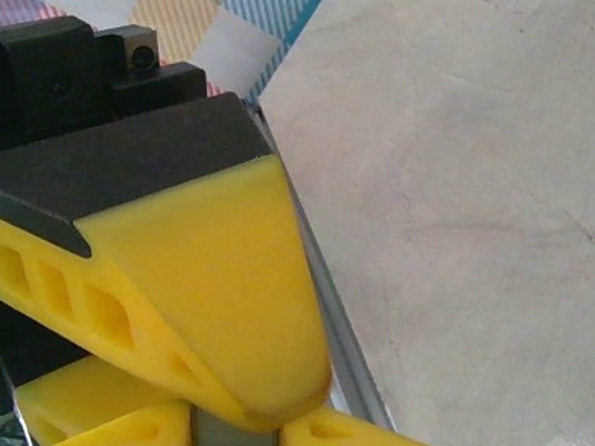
**Question:** Looking at this photo, what's the depth of the spot at pixel (311, 148)? Tell me briefly.
**Answer:** 550 millimeters.

**Question:** Farther one, the spot at pixel (225, 385) or the spot at pixel (260, 137)? Tell me briefly.
**Answer:** The more distant is the spot at pixel (260, 137).

**Question:** Report the depth value at the spot at pixel (233, 154). Tell me briefly.
**Answer:** Somewhere near 96 millimeters.

**Question:** Need depth of the spot at pixel (359, 66) from the camera. Tell me briefly.
**Answer:** Somewhere near 527 millimeters.

**Question:** Report the depth value at the spot at pixel (381, 361). Tell me briefly.
**Answer:** Approximately 385 millimeters.

**Question:** What distance is the spot at pixel (25, 203) from the camera at? Tell me briefly.
**Answer:** 85 millimeters.

**Question:** Find the distance between the spot at pixel (381, 361) and the spot at pixel (225, 385). Tell me briefly.
**Answer:** Straight line: 319 millimeters.

